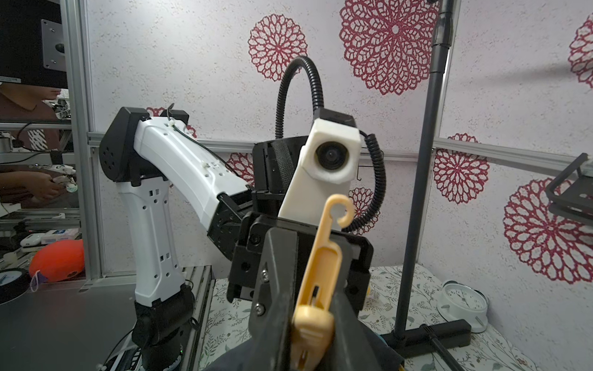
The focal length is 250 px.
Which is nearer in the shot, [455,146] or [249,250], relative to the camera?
[249,250]

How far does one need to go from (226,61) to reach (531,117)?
781 millimetres

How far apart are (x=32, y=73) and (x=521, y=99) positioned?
4.010ft

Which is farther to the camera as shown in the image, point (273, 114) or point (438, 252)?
point (438, 252)

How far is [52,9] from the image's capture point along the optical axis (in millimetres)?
634

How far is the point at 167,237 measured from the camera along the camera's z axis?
1.421 ft

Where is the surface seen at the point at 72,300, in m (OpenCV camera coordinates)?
(-0.545, 0.259, 0.654)

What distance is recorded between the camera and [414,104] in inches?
31.94

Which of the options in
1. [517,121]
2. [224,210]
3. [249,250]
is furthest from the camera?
[517,121]

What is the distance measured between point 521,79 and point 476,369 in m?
0.629

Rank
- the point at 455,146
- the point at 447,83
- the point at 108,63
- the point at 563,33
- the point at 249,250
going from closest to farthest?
the point at 249,250 → the point at 563,33 → the point at 108,63 → the point at 455,146 → the point at 447,83

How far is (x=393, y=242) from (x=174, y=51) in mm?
921

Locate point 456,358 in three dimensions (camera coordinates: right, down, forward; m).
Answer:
(0.350, 0.350, 0.537)

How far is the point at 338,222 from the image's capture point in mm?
110

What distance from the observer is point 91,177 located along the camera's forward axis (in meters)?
0.674

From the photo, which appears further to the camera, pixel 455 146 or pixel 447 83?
pixel 447 83

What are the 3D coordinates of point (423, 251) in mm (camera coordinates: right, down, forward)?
(476, 227, 906)

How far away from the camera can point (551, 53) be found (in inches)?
19.49

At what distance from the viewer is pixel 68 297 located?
2.178ft

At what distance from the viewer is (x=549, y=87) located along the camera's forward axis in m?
0.502

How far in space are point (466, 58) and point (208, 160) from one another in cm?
81.6

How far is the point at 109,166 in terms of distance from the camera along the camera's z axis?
38.5 centimetres

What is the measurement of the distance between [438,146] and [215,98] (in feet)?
2.361
